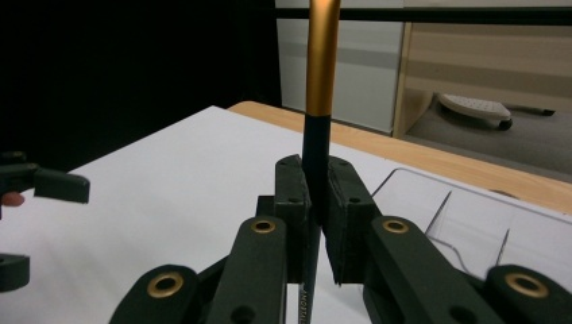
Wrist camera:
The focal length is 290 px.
Question: What's the distance to the spot at pixel (x=111, y=115) from the camera position, in metres? Number only.
Answer: 1.012

Question: Please tell me the depth of the spot at pixel (x=131, y=242) as seen from the camera. (Unit: metres) Number only.
Answer: 0.334

Question: which one is more distant the spot at pixel (x=341, y=227) or the spot at pixel (x=460, y=151)
Answer: spot at pixel (x=460, y=151)

Question: Looking at this photo, what's the depth of the spot at pixel (x=463, y=224), in metres? Number only.
Answer: 0.225

